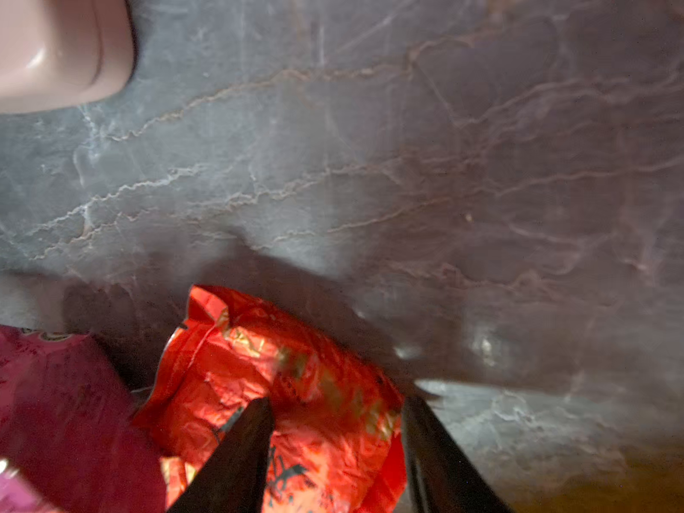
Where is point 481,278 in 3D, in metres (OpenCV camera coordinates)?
(0.045, 0.006, 0.094)

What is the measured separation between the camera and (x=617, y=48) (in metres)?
0.072

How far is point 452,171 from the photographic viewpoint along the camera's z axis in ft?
0.284

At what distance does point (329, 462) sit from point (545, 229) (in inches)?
3.82

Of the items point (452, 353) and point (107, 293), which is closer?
point (452, 353)

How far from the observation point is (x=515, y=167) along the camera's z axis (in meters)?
0.083

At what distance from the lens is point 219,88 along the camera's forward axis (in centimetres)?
9.3

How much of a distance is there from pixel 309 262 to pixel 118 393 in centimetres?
11.0

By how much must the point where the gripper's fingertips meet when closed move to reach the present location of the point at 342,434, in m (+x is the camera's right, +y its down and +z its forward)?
(0.003, 0.007, 0.003)

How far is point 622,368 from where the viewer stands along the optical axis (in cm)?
9.4

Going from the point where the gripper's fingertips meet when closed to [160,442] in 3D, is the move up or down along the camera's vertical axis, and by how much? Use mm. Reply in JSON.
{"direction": "down", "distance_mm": 20}

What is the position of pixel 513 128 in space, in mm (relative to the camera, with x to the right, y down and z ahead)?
(47, -33, 80)

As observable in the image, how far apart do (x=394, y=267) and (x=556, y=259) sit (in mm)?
48

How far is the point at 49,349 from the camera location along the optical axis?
4.76 inches

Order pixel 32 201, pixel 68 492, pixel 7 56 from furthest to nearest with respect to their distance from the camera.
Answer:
1. pixel 32 201
2. pixel 68 492
3. pixel 7 56

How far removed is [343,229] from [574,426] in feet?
0.334

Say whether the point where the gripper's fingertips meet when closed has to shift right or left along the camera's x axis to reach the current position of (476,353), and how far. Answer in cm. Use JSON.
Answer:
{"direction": "right", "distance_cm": 4.9}

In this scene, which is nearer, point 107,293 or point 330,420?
point 330,420

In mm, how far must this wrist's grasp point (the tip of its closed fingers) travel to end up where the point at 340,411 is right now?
4

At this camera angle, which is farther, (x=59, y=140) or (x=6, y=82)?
(x=59, y=140)

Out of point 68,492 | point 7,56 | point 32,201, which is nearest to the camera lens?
point 7,56

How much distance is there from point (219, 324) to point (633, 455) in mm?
148

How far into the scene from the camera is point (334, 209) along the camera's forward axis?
0.318ft

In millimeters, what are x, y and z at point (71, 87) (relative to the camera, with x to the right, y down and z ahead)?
(-79, -46, 81)

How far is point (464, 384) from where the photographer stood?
0.106 meters

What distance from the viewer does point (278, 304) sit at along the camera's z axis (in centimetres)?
11.2

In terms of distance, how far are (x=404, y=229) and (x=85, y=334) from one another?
0.160 m
